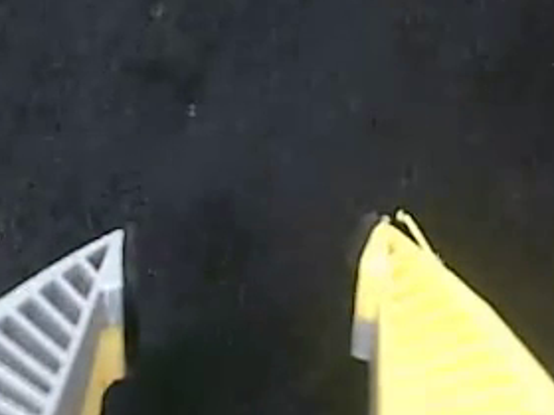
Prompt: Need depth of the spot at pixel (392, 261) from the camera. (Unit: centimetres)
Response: 13.0

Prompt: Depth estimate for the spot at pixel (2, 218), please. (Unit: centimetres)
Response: 14.4

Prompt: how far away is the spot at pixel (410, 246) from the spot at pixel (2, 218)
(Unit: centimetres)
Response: 6.5

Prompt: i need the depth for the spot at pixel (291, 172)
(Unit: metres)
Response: 0.155

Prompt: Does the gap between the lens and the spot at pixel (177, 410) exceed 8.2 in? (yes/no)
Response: no

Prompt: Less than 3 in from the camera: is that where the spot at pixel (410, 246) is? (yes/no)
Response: no

